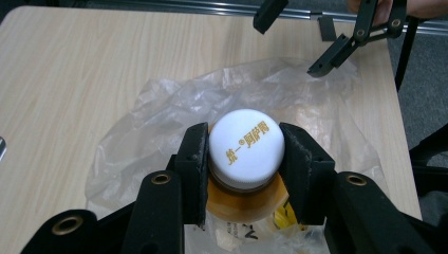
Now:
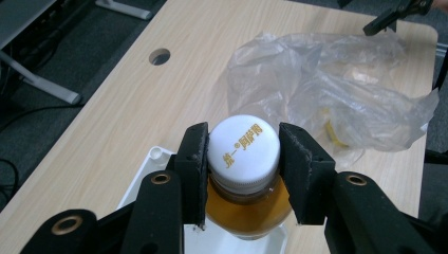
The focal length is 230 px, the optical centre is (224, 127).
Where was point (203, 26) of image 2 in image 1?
[59, 82]
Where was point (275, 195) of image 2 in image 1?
moved
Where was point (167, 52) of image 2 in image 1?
[1, 141]
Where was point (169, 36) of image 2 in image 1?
[0, 110]
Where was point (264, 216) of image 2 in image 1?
moved
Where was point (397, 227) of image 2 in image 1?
on the gripper
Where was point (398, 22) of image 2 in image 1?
[335, 24]
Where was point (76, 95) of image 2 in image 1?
out of view
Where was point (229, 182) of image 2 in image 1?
moved
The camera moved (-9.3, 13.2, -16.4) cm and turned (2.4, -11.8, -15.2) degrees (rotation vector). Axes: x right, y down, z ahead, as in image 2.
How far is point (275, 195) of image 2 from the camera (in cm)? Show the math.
Match in image 1: it moved, so can't triangulate
Depth ≈ 10.6 cm
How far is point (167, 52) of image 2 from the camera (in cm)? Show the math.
Match in image 1: (1, 141)
Lens distortion: small
With the camera's turn undone = (1, 141) rotated by (-2.4, 11.8, 15.2) degrees = (81, 103)
Disparity in x = 81 - 167 = -86 px
Pixels from centre = 81 - 224 = -143 px
Depth = (focal length * move right - pixels from centre * move ahead) / disparity = (230 * (-9.3) - (-143) * (-16.4)) / (-86) = (-2139 - 2345.2) / (-86) = -4484.2 / (-86) = 52.1 cm
